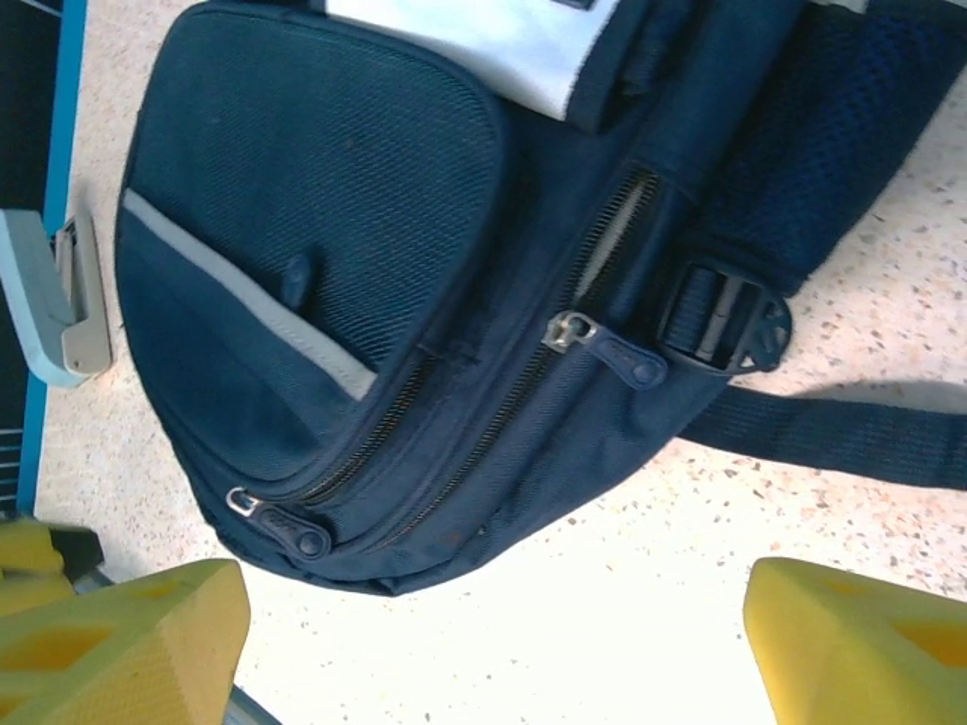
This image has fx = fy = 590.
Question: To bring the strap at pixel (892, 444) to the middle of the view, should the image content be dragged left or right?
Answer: Left

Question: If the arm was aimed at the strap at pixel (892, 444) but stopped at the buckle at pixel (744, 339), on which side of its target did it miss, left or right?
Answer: Left

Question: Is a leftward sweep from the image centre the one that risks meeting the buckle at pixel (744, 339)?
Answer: No

